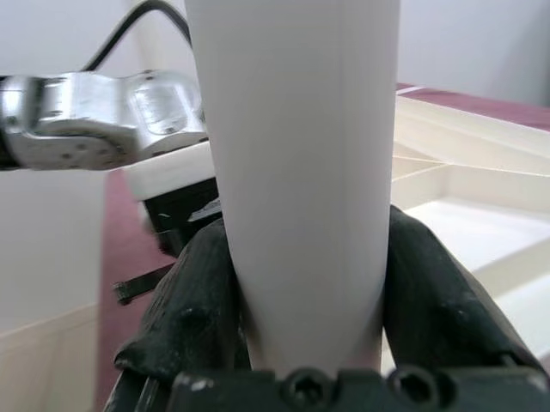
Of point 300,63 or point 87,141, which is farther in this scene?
point 87,141

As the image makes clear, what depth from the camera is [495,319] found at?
5.9 cm

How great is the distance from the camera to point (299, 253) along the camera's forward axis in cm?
6.1

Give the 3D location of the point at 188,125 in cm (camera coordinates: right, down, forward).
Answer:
(-4.3, -3.8, 17.3)

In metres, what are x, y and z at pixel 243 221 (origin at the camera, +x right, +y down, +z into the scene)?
(-0.006, 0.004, 0.064)

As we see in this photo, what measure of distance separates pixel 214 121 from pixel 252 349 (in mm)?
51

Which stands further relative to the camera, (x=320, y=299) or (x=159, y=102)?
(x=159, y=102)

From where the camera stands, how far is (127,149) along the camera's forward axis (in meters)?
0.18

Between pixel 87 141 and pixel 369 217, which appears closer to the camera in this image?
pixel 369 217

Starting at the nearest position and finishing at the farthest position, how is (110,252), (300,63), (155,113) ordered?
(300,63), (155,113), (110,252)

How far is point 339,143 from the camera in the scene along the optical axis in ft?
0.19

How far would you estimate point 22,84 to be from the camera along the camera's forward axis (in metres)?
0.19

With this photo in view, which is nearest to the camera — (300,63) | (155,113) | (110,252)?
(300,63)

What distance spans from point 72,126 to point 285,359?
0.540 feet

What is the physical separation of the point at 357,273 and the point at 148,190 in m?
0.12

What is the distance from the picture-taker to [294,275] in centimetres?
6.3

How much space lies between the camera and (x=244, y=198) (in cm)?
6.2

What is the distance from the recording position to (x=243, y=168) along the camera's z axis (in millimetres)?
60

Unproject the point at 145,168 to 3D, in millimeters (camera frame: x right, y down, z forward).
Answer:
(-59, -15, 158)

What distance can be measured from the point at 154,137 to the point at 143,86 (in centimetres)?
4.0

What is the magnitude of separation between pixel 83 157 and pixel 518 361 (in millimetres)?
205

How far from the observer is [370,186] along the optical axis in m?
0.06

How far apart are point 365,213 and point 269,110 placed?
24 millimetres
